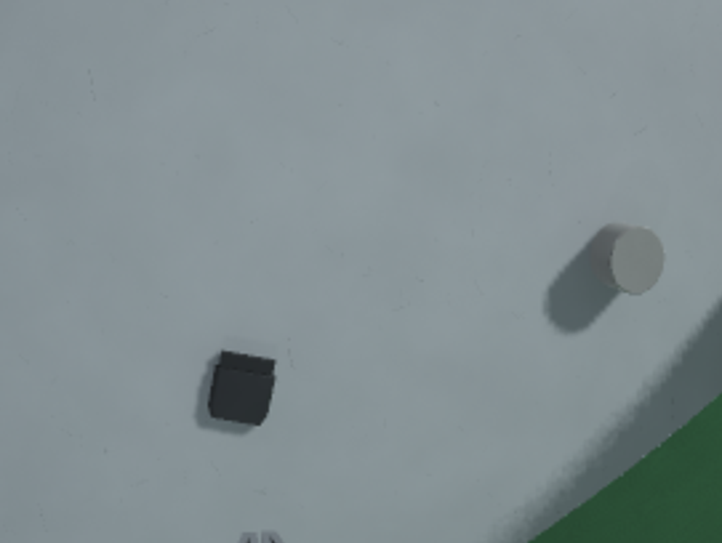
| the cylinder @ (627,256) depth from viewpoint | 392 millimetres. |
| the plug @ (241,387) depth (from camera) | 384 millimetres. |
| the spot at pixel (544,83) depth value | 397 millimetres. |
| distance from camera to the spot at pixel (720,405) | 895 millimetres. |
